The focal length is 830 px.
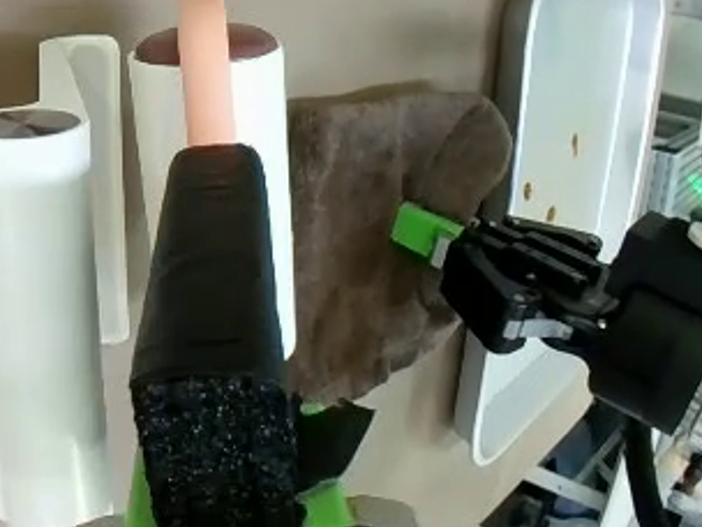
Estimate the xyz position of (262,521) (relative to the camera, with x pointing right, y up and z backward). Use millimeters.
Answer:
(-11, -33, -104)

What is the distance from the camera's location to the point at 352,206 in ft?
1.27

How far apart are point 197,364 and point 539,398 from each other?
0.64 meters

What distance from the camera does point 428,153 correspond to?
16.39 inches

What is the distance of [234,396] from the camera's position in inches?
3.79

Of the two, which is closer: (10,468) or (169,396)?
(169,396)

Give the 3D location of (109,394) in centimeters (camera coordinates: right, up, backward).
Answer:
(-9.1, -5.0, -30.6)

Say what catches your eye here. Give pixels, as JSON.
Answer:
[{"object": "roller", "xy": [229, 153]}]

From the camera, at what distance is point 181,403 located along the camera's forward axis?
9.6cm

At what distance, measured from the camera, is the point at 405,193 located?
16.31 inches

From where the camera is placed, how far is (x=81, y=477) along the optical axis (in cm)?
17.1

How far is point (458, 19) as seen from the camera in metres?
0.45

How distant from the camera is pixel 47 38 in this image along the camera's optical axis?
0.783ft

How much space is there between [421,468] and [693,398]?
1.010 ft

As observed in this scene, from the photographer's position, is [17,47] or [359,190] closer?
[17,47]

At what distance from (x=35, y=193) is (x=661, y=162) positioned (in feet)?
6.20

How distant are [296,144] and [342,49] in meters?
0.05

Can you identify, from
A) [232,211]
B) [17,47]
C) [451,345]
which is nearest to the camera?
[232,211]
